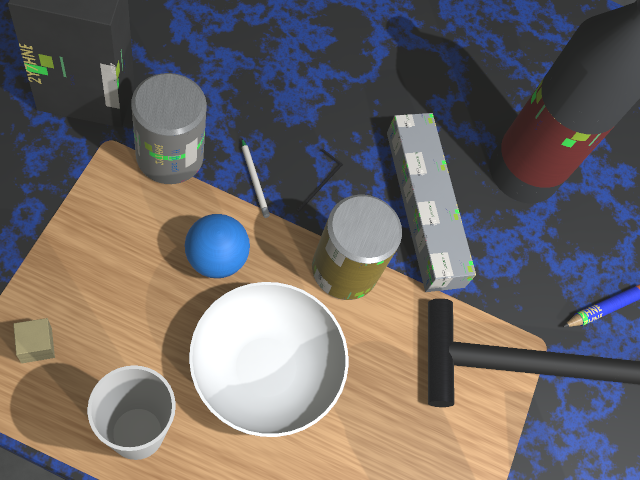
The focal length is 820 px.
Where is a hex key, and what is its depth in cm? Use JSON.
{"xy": [324, 182], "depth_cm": 93.2}
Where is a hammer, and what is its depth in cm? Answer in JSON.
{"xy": [505, 359], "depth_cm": 85.3}
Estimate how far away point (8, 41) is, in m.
0.946
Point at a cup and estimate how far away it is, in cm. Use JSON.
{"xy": [132, 411], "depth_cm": 79.1}
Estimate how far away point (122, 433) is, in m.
0.782
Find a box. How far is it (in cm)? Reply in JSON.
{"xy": [77, 56], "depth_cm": 81.3}
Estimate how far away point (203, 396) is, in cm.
77.0
